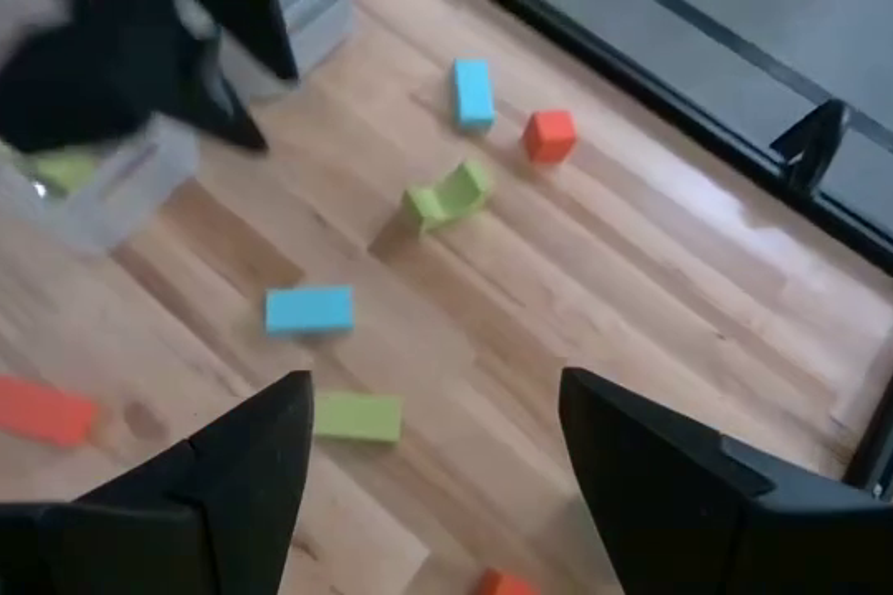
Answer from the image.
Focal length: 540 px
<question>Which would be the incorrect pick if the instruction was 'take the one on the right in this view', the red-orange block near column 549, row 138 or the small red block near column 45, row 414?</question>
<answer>The small red block.</answer>
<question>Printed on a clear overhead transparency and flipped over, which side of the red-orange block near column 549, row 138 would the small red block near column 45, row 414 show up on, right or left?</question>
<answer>Right.</answer>
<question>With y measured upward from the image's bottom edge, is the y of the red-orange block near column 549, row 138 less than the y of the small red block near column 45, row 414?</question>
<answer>No.</answer>
